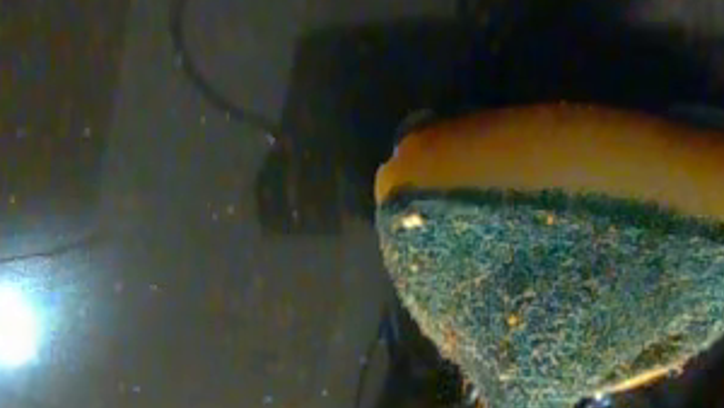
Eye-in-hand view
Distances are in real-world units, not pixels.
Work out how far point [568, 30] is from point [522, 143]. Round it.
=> A straight line from point [568, 30] to point [522, 143] would be 3 centimeters long.
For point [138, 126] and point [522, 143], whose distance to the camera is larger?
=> Checking point [138, 126] against point [522, 143], the farther from the camera turns out to be point [138, 126].
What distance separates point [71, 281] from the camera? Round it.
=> The z-distance from the camera to point [71, 281] is 15 centimeters.
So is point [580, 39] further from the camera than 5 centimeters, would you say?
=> yes
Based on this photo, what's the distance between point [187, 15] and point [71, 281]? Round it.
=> The estimated distance from point [71, 281] to point [187, 15] is 6 centimeters.
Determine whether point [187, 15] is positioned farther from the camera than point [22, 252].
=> no
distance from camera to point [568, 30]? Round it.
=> In this image, the depth of point [568, 30] is roughly 12 centimeters.
